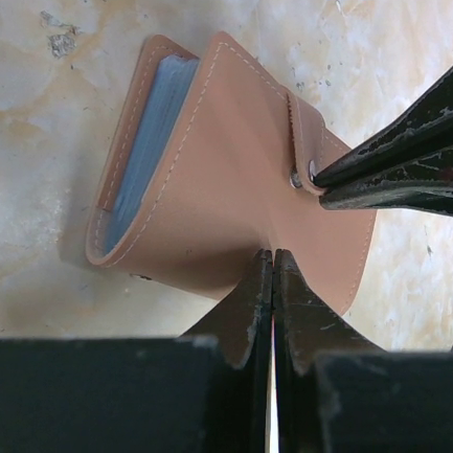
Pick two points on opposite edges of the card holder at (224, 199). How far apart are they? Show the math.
Real size ≈ 7.2 cm
Opposite edges: (212, 296), (272, 78)
Size in the image = sqrt((272 - 212)^2 + (296 - 78)^2) = 226 px
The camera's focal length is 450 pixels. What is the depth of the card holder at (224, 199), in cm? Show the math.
Distance = focal length * real size / size in the image = 450 * 7.2 / 226 = 14.3 cm
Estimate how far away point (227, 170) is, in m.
0.135
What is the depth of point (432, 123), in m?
0.115
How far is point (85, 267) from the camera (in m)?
0.131
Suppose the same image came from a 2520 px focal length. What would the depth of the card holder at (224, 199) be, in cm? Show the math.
Distance = focal length * real size / size in the image = 2520 * 7.2 / 226 = 80.3 cm
